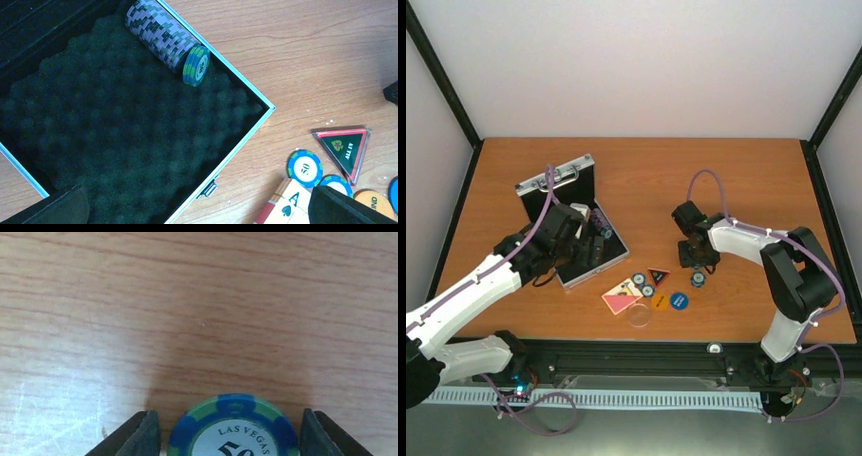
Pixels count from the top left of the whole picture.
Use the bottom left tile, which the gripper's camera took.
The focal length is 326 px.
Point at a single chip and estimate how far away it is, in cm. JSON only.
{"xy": [233, 455], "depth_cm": 9.3}
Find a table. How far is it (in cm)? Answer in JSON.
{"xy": [225, 239], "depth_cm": 8.6}
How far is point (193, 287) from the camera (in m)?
0.089
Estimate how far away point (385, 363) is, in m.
0.096
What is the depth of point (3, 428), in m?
0.096
